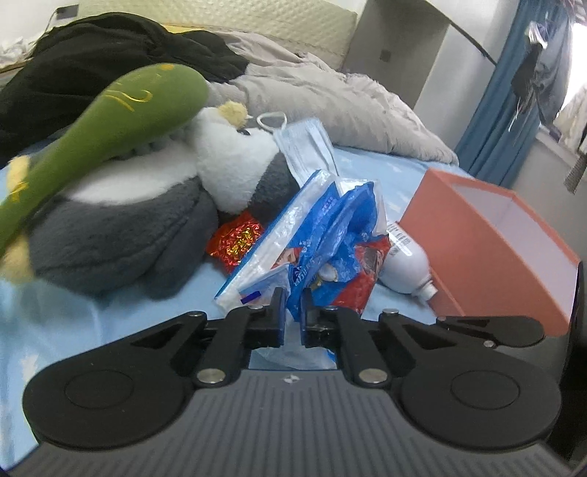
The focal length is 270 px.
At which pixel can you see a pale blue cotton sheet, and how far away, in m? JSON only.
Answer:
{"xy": [385, 165], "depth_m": 0.562}

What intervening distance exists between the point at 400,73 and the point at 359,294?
2.099 m

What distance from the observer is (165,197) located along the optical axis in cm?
18.7

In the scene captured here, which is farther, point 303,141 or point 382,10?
point 382,10

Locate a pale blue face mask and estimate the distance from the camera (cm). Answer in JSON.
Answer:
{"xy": [308, 146], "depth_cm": 25.2}

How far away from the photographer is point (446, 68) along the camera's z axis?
4.789 ft

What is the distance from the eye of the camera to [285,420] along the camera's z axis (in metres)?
0.046

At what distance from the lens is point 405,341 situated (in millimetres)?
75

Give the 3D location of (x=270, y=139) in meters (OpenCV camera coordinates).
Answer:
(-0.022, -0.088, 0.256)

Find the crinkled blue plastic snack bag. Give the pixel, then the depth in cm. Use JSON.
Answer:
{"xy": [330, 235], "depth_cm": 16.8}

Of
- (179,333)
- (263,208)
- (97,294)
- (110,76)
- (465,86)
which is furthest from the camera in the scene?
(465,86)

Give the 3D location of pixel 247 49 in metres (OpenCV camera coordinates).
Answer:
(-0.151, -0.595, 0.754)

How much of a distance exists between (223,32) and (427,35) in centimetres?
152.7

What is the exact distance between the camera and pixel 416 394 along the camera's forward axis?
0.050 m

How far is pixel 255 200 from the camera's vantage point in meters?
0.240

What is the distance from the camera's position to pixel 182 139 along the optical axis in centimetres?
21.3

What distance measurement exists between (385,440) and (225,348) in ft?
0.164

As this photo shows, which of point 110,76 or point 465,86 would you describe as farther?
point 465,86

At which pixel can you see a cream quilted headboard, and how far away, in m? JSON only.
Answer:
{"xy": [275, 18], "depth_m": 1.326}

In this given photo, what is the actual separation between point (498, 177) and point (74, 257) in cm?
247.6

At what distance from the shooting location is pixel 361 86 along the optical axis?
1050 mm

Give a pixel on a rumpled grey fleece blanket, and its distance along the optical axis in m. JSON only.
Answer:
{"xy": [330, 91], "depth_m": 0.527}

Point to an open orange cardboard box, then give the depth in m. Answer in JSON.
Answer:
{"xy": [495, 250], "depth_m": 0.214}
